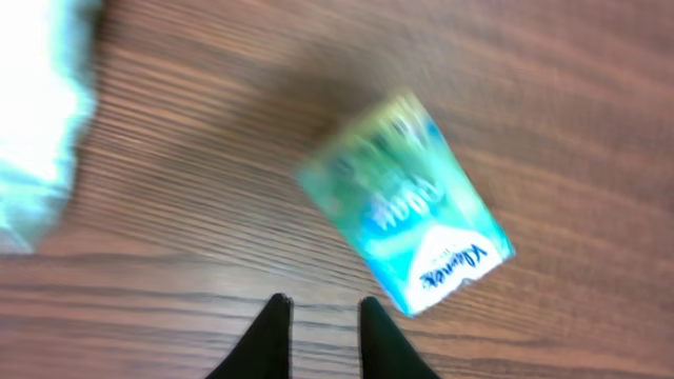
<question>Describe the move, relative to the hand, that would put the fingertips at the teal Play packet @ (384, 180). Measure in centimetres. Reply in plain English.</question>
<answer>To touch the teal Play packet, the robot must shift its gripper 2 cm to the right, 3 cm up and 3 cm forward.</answer>
